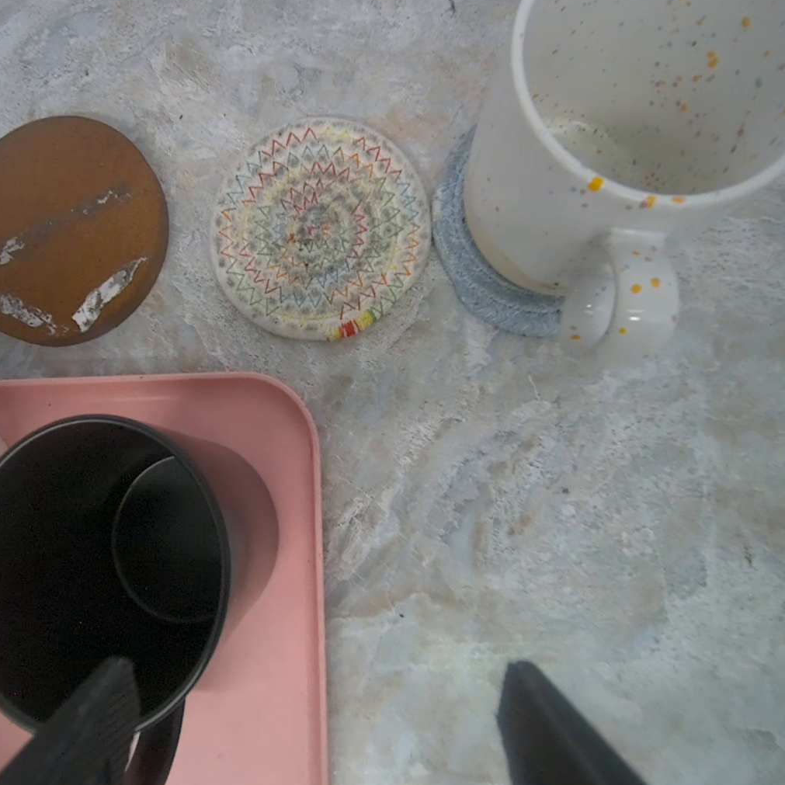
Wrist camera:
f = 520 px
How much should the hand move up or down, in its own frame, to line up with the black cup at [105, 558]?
Down by 7.5 centimeters
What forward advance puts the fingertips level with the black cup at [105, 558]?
11.2 centimeters
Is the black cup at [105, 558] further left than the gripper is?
Yep
